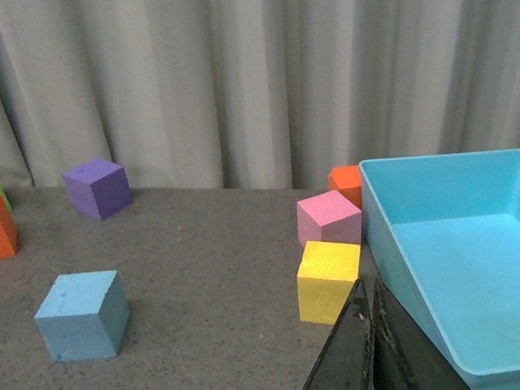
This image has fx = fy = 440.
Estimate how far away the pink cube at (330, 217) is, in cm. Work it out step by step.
Real span ~ 7.7 cm
Endpoints: (298, 219), (361, 216)
Span in pixels = sqrt((361 - 298)**2 + (219 - 216)**2) = 63 px
Distance from the camera = focal length * real span / span in pixels = 440 * 7.7 / 63 = 53.8 cm
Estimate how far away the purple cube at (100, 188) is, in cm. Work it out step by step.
Real span ~ 8.1 cm
Endpoints: (71, 199), (127, 179)
Span in pixels = sqrt((127 - 71)**2 + (199 - 179)**2) = 59 px
Distance from the camera = focal length * real span / span in pixels = 440 * 8.1 / 59 = 60.4 cm
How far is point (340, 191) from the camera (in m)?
0.583
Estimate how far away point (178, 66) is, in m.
0.606
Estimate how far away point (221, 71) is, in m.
0.650
